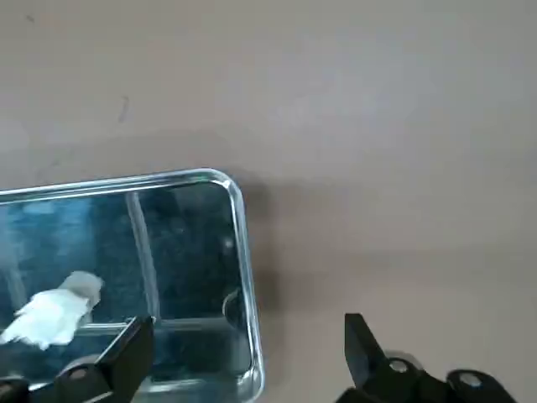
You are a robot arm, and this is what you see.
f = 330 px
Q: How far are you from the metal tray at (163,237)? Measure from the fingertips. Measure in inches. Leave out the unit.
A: 5.4
